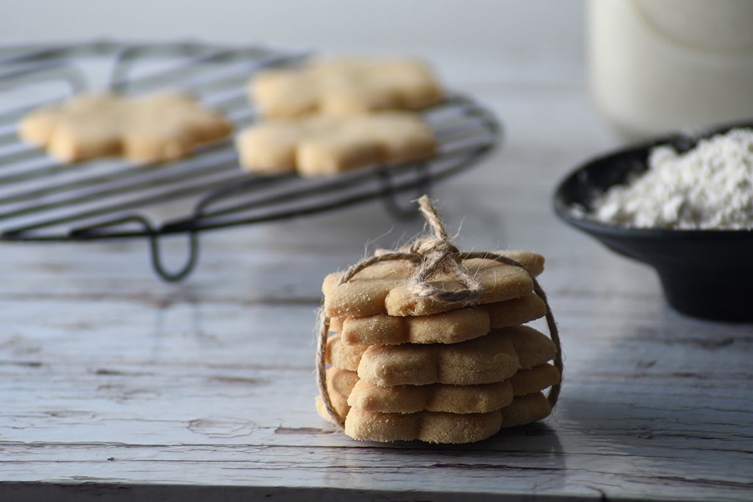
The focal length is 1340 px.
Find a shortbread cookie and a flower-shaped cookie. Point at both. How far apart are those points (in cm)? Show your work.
Shortbread cookie: pixel (437, 393), depth: about 33.0 cm
Flower-shaped cookie: pixel (123, 128), depth: about 52.0 cm
Offset in the image plane: about 14.1 cm
Depth offset = 52.0 - 33.0 = 19.0 cm
Total distance = sqrt(offset in the image plane^2 + depth offset^2) = sqrt(14.1^2 + 19.0^2) = 23.7 cm
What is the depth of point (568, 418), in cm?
35.6
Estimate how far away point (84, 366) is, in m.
0.400
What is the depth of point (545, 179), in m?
0.578
